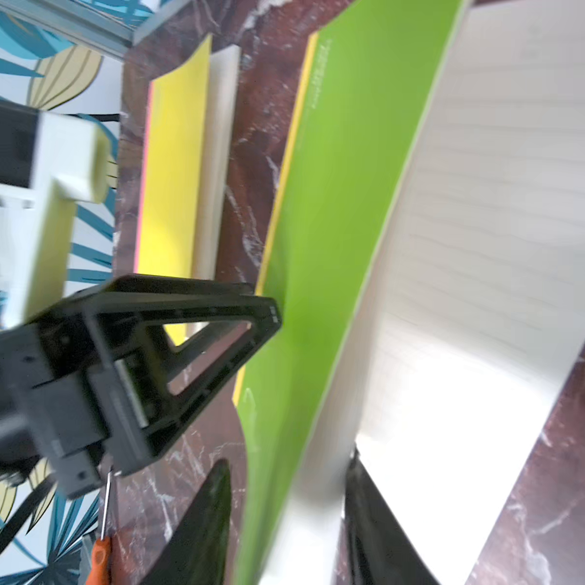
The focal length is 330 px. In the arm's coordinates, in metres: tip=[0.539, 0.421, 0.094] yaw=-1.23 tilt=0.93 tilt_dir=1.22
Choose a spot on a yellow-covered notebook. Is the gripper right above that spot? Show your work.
Yellow-covered notebook: pixel (174, 177)
Going straight down, the gripper lands at: (400, 422)
Offset right in the picture ≈ -0.198 m
Offset up in the picture ≈ 0.153 m
Picture right, in the arm's axes = (cos(yaw), sin(yaw)) = (cos(-1.23), sin(-1.23)) = (0.334, -0.942)
Picture up, in the arm's axes = (-sin(yaw), cos(yaw)) = (0.942, 0.334)
Move = offset right · picture right + offset up · picture up = -0.198 · (0.334, -0.942) + 0.153 · (0.942, 0.334) = (0.078, 0.238) m
Goal = tip + move = (0.539, 0.421) + (0.078, 0.238) = (0.617, 0.659) m
Distance to move = √(0.078² + 0.238²) = 0.250 m
Lined up (within 0.02 m)? 0.250 ≥ 0.02, so no
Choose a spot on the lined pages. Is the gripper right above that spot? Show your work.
Lined pages: pixel (534, 202)
Going straight down, the gripper lands at: (400, 422)
Offset right in the picture ≈ 0.050 m
Offset up in the picture ≈ 0.079 m
Picture right, in the arm's axes = (cos(yaw), sin(yaw)) = (cos(-1.23), sin(-1.23)) = (0.334, -0.942)
Picture up, in the arm's axes = (-sin(yaw), cos(yaw)) = (0.942, 0.334)
Move = offset right · picture right + offset up · picture up = 0.050 · (0.334, -0.942) + 0.079 · (0.942, 0.334) = (0.091, -0.021) m
Goal = tip + move = (0.539, 0.421) + (0.091, -0.021) = (0.630, 0.400) m
Distance to move = √(0.091² + (-0.021)²) = 0.093 m
Lined up (within 0.02 m)? 0.093 ≥ 0.02, so no
